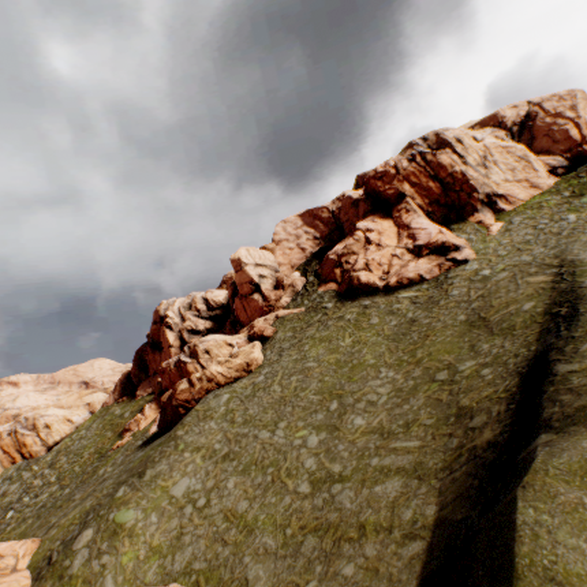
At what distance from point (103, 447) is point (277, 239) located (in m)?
32.9

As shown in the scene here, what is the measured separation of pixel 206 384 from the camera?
1430 inches

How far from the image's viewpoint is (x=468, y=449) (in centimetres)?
1784

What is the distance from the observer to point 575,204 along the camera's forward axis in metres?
40.8

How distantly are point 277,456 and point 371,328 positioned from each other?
14400 millimetres

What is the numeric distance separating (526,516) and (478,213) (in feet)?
134

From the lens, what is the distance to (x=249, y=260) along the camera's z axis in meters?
53.5

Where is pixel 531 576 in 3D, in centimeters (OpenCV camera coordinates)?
(494, 589, 849)

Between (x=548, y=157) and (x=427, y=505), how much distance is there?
45.8 meters

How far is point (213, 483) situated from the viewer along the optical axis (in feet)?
83.5

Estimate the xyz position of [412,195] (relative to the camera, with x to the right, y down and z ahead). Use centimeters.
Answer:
(1241, -984, 4787)

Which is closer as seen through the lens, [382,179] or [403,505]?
[403,505]

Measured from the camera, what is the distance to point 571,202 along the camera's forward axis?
41.4 meters

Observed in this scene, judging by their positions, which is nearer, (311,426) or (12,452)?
(311,426)

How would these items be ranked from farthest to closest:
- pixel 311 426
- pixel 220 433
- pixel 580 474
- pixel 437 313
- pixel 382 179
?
pixel 382 179
pixel 437 313
pixel 220 433
pixel 311 426
pixel 580 474

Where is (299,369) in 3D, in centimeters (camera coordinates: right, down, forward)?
(44, 614, 3410)

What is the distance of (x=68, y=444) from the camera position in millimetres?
53231

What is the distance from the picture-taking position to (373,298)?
134 feet

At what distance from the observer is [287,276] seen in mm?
54935

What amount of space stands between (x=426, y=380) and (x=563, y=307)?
800cm

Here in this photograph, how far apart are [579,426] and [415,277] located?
91.6 ft

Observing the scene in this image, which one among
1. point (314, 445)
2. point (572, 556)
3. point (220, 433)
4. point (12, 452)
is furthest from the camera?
point (12, 452)

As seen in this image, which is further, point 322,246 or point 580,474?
point 322,246
